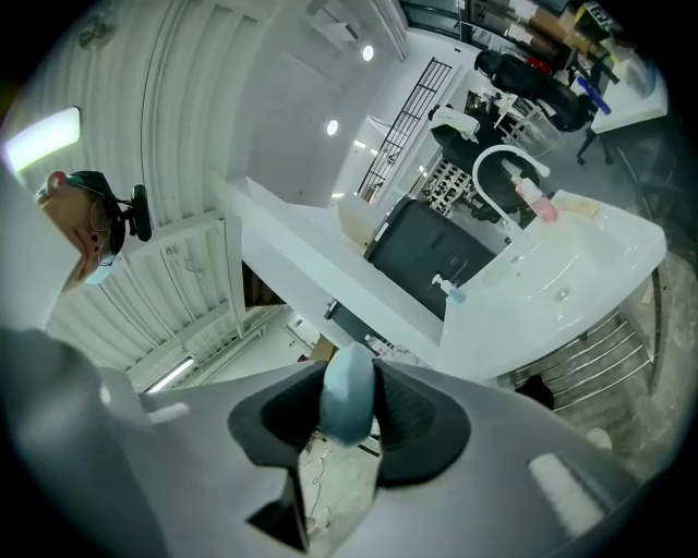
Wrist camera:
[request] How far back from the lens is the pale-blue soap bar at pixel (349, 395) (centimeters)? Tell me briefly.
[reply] From the lens, the pale-blue soap bar at pixel (349, 395) is about 8.2 centimeters away.
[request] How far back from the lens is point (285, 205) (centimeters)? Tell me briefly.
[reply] From the lens, point (285, 205) is about 112.3 centimeters away.
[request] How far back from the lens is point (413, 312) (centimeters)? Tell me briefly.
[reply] From the lens, point (413, 312) is about 90.5 centimeters away.
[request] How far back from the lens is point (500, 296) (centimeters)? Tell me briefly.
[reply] From the lens, point (500, 296) is about 44.4 centimeters away.
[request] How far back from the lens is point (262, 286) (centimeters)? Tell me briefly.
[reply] From the lens, point (262, 286) is about 278.1 centimeters away.
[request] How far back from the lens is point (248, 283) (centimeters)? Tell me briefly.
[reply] From the lens, point (248, 283) is about 245.7 centimeters away.
